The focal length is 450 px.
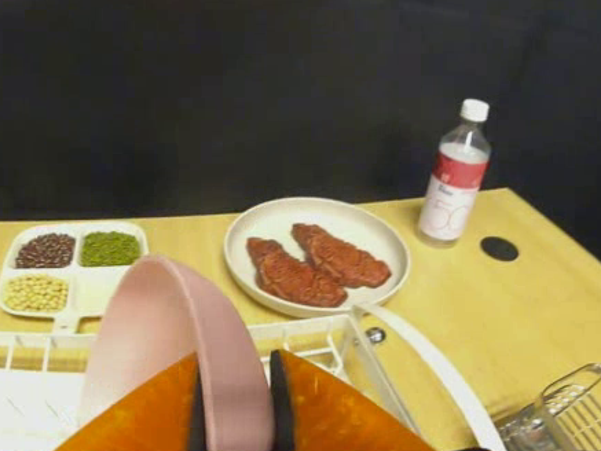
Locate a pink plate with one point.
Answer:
(175, 325)

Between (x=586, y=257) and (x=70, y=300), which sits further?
(x=586, y=257)

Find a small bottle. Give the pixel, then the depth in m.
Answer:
(454, 173), 0.459 m

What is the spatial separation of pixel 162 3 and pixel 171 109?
0.150 metres

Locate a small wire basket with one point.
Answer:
(574,442)

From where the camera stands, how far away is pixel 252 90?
52.6 cm

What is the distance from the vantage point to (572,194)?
760 millimetres

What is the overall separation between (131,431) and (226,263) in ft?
1.229

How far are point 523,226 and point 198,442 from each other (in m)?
0.609

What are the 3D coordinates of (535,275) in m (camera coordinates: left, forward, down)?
(-0.286, 0.492, 0.077)

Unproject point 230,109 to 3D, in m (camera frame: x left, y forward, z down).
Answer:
(0.085, 0.534, -0.164)

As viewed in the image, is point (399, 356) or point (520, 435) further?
point (399, 356)

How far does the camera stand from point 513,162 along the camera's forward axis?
69.8cm

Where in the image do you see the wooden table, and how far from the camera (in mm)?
(553,318), 426 mm

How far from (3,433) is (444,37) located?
2.234ft

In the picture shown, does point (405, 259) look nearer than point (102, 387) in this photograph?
No

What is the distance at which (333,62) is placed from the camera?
1.731ft

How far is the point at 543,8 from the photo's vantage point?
1.786 feet

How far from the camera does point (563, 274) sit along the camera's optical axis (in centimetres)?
49.5

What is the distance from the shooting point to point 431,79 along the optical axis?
22.57 inches

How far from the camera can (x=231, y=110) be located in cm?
53.5
